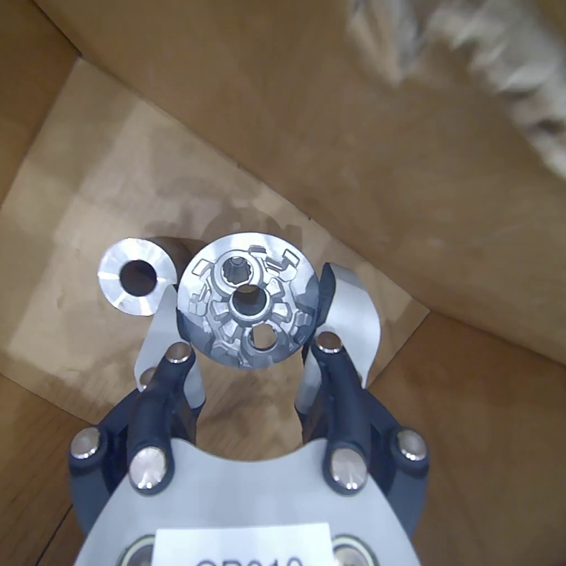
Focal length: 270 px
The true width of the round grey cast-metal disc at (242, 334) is 5.5 cm.
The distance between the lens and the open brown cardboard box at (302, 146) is 8.7 cm.
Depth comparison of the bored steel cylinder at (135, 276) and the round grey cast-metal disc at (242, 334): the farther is the bored steel cylinder.
